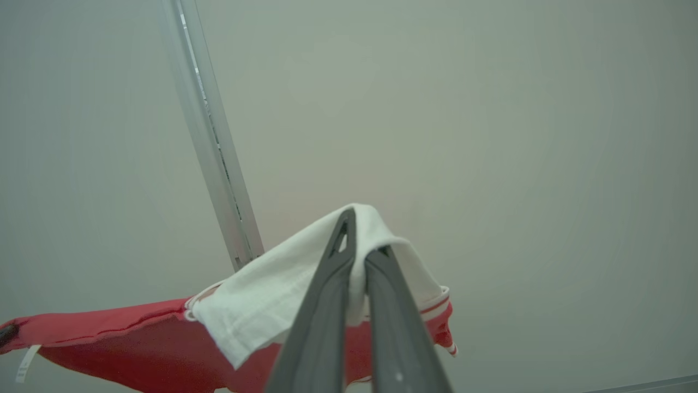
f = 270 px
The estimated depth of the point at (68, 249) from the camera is 62.6cm.
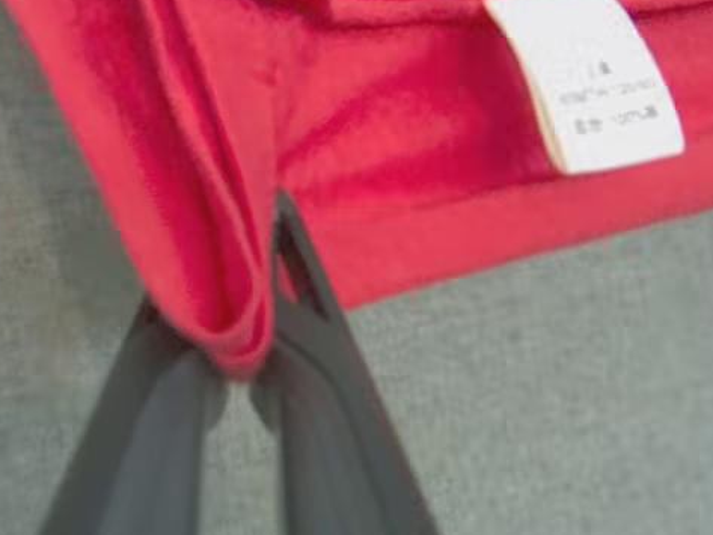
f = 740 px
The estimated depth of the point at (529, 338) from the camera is 18.9cm.
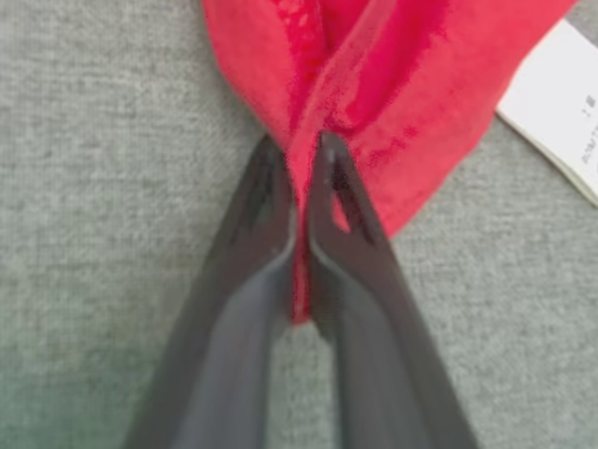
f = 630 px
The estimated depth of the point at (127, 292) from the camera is 8.7cm.
